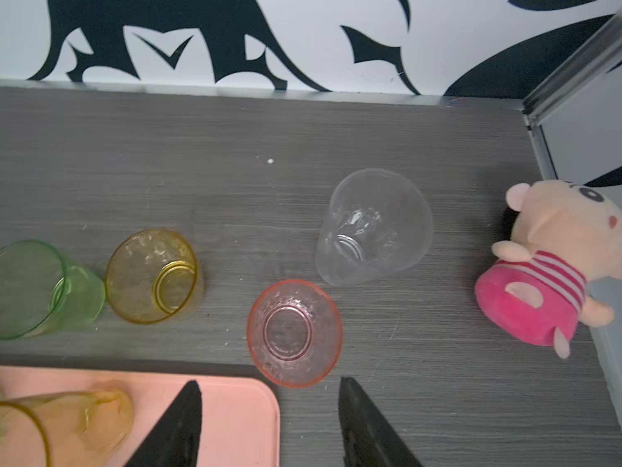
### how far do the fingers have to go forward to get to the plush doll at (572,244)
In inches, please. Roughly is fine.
7 in

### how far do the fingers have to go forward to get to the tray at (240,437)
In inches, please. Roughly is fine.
4 in

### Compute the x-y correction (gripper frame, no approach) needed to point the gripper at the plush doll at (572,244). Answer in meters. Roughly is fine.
right by 0.32 m, down by 0.05 m

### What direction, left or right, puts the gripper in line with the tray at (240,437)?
left

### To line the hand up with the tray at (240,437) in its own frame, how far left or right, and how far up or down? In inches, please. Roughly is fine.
left by 1 in, down by 9 in

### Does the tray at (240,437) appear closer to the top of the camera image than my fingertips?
no

